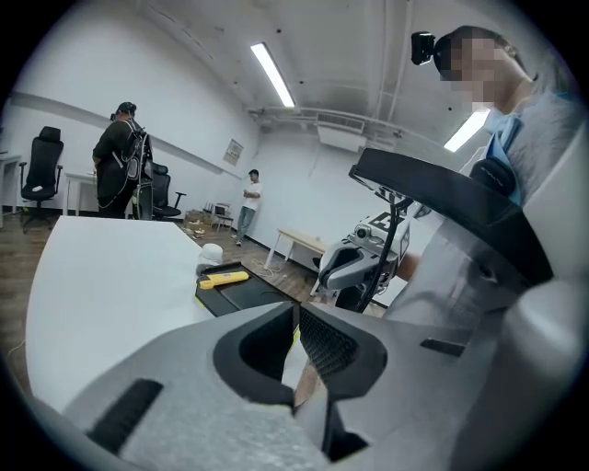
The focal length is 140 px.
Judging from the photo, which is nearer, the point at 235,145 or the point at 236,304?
the point at 236,304

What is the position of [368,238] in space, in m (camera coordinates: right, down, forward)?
(0.131, 0.008, 0.234)

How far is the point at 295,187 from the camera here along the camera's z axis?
2.856 meters

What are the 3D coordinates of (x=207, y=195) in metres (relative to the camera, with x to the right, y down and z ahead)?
(-1.909, -0.848, 2.659)

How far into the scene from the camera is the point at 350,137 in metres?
1.980

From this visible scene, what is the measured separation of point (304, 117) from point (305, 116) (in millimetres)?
28

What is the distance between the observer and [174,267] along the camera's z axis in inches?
13.48

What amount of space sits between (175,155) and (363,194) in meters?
3.443

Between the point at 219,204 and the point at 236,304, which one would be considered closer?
the point at 236,304

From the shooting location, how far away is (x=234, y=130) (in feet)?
7.898

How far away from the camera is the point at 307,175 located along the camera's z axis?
9.110 ft

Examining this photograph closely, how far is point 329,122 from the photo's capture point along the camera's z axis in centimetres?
191.1

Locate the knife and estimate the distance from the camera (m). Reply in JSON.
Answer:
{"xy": [223, 277], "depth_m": 0.269}

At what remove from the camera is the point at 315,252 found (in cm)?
270.2

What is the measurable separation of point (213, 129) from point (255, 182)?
1.372 metres

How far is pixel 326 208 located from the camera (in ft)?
8.731

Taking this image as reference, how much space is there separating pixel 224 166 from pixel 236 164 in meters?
0.348

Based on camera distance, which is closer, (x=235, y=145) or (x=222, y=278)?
(x=222, y=278)
